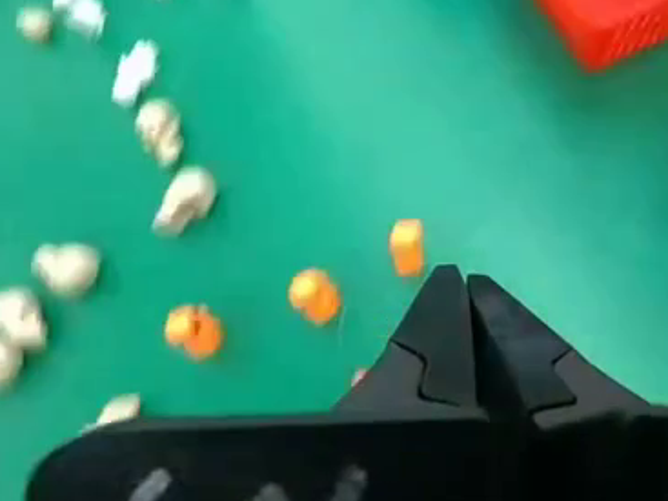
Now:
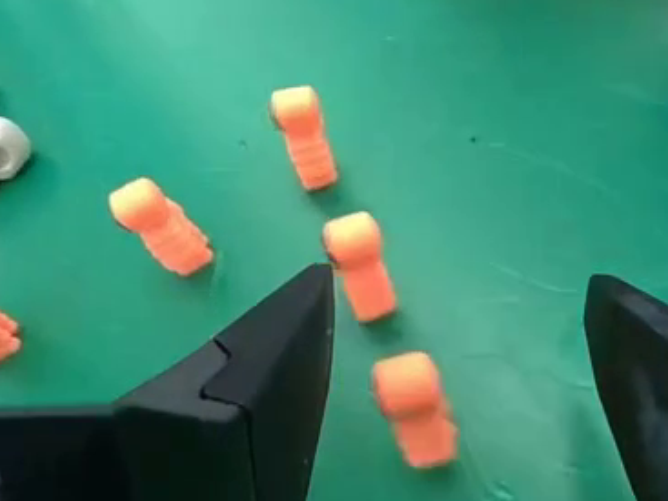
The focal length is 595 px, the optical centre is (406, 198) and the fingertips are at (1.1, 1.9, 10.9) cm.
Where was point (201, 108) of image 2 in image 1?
[333, 180]
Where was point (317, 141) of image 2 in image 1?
[417, 254]
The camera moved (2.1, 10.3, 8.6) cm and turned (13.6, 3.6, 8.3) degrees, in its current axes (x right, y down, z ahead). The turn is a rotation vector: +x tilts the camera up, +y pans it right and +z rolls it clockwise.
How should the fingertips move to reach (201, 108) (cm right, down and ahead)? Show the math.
Same point in image 1: (333, 180)
Lens distortion: small
Without the rotation = (333, 180) rotated by (-13.6, -3.6, -8.3) degrees = (301, 337)
Disparity in y = 337 - 108 = 229 px
Pixels from centre = 337 - 198 = 139 px
Depth = (focal length * move down - pixels from centre * move ahead) / disparity = (595 * 10.3 - 139 * 8.6) / 229 = (6128.5 - 1195.4) / 229 = 4933.1 / 229 = 21.5 cm
Right of the camera = (x - centre x) * depth / focal length = (201 - 406) * 21.5 / 595 = -7.4 cm
Down from the camera = (y - centre y) * depth / focal length = (108 - 198) * 21.5 / 595 = -3.3 cm
Offset = (right, down, depth) - fingertips = (-7.4, -3.3, 21.5) - (1.1, 1.9, 10.9) = (-8.5, -5.2, 10.6) cm
Between the fingers? no
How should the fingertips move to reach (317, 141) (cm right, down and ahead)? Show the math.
Same point in image 1: (417, 254)
Lens distortion: small
Without the rotation = (417, 254) rotated by (-13.6, -3.6, -8.3) degrees = (398, 403)
Disparity in y = 403 - 141 = 262 px
Pixels from centre = 403 - 198 = 205 px
Depth = (focal length * move down - pixels from centre * move ahead) / disparity = (595 * 10.3 - 205 * 8.6) / 262 = (6128.5 - 1763) / 262 = 4365.5 / 262 = 16.7 cm
Right of the camera = (x - centre x) * depth / focal length = (317 - 406) * 16.7 / 595 = -2.5 cm
Down from the camera = (y - centre y) * depth / focal length = (141 - 198) * 16.7 / 595 = -1.6 cm
Offset = (right, down, depth) - fingertips = (-2.5, -1.6, 16.7) - (1.1, 1.9, 10.9) = (-3.6, -3.5, 5.8) cm
Between the fingers? no
